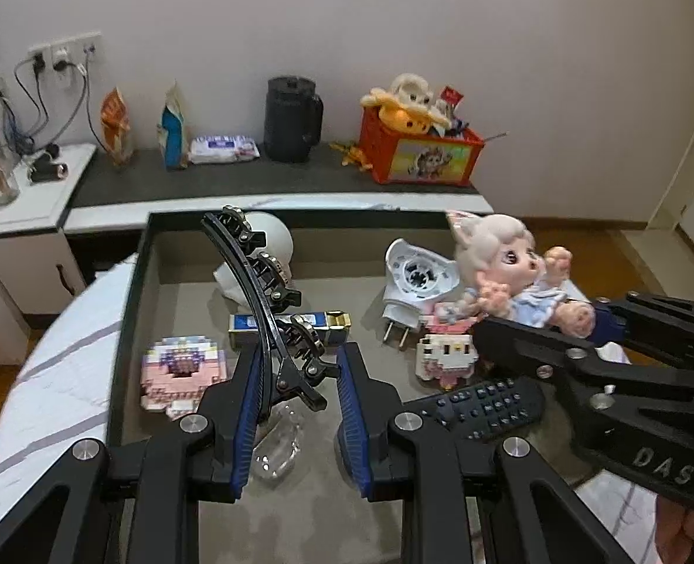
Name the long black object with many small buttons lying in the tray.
A remote control
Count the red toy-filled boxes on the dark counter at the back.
There is one red box filled with toys.
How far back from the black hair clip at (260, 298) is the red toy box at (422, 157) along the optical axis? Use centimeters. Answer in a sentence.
The red toy box at (422, 157) sits 83.7 cm further back.
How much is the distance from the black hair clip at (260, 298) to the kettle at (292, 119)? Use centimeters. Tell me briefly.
86.6 cm
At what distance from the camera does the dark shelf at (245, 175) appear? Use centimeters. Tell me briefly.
Roughly 90.9 cm from the viewpoint.
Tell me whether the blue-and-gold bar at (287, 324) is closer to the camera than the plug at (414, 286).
yes
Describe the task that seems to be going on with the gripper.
Moving a black hair clip into or out of a tray of small items
